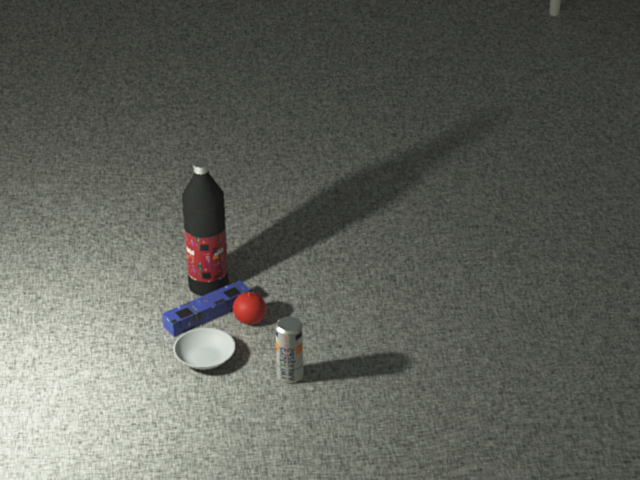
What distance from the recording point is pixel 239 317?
319.7 cm

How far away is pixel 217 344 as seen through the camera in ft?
10.372

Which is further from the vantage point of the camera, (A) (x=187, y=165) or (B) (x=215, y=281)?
(A) (x=187, y=165)

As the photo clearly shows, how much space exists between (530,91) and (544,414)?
1.250 m

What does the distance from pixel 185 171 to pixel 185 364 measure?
75.1 centimetres

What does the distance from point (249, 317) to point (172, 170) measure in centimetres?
65.2

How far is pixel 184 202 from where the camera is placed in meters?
3.187

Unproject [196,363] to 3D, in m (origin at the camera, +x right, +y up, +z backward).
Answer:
(-0.250, -0.250, -3.119)

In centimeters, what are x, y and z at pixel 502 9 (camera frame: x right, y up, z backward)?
(52.0, 65.6, -438.0)

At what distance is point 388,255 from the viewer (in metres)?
3.421

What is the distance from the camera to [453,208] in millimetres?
3569

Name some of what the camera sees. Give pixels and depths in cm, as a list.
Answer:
- bowl (204, 348): 315.8 cm
- can (289, 349): 301.7 cm

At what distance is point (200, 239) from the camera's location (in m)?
3.218

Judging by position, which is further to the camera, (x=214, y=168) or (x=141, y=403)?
(x=214, y=168)

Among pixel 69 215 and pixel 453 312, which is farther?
pixel 69 215

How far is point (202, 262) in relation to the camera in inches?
128.06

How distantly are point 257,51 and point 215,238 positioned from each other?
3.594 feet

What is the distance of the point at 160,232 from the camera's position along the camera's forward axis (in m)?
3.502
